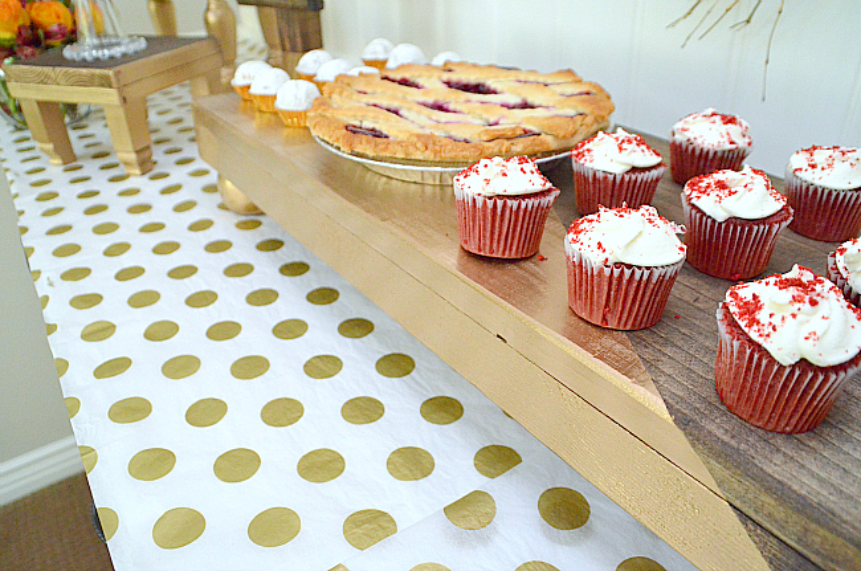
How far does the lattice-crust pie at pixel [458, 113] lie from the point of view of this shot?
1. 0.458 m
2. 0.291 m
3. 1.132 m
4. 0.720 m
4
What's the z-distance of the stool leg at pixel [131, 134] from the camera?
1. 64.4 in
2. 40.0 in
2
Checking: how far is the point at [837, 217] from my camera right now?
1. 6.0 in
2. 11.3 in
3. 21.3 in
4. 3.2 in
3
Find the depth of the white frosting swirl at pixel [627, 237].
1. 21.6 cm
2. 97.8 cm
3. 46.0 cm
3
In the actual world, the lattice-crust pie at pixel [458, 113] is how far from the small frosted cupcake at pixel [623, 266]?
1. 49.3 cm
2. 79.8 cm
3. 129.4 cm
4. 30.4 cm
4
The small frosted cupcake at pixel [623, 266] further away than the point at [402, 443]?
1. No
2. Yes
1
